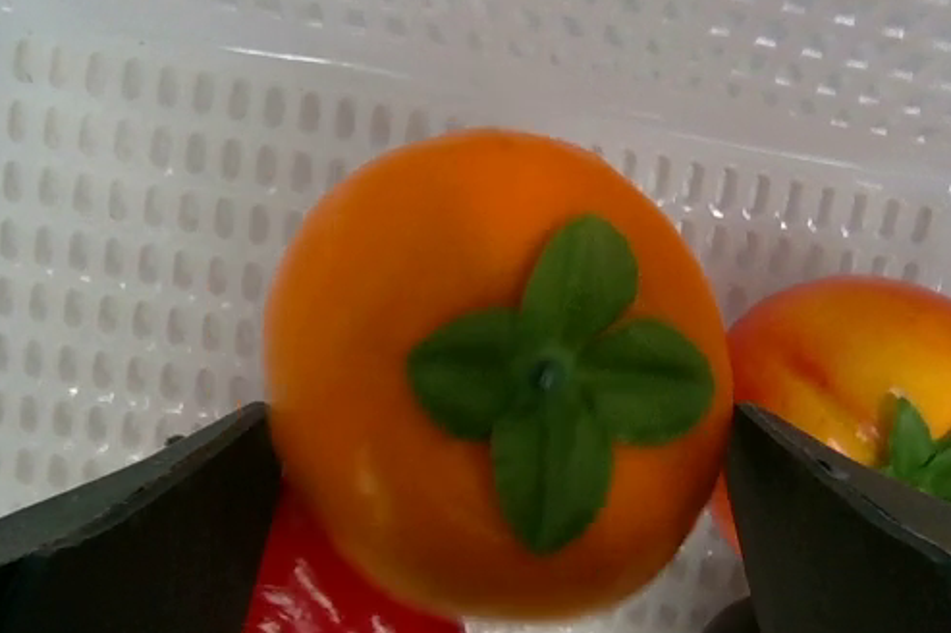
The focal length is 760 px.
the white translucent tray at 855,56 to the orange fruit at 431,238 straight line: 0.110 metres
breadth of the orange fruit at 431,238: 0.077 metres
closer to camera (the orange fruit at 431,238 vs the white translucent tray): The orange fruit
